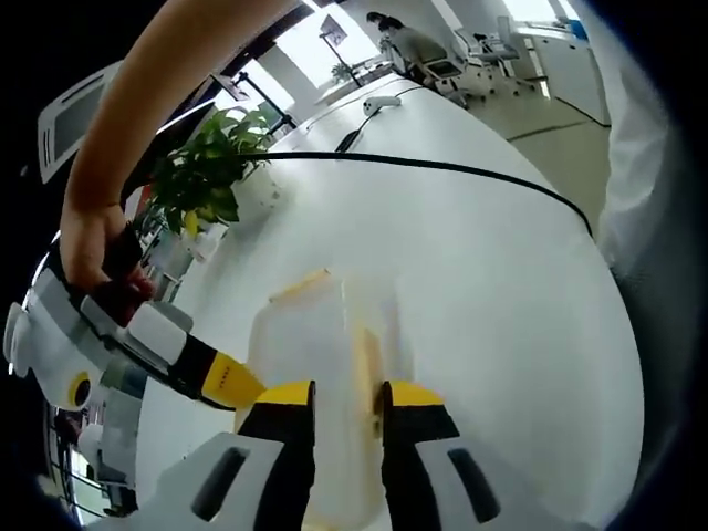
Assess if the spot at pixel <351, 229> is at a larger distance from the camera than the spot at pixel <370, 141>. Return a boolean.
false
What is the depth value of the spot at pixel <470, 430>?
Looking through the camera, the spot at pixel <470, 430> is about 11.8 cm away.
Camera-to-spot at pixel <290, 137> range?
The distance from the camera to the spot at pixel <290, 137> is 132.7 cm.
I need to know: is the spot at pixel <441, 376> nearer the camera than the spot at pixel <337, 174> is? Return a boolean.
true
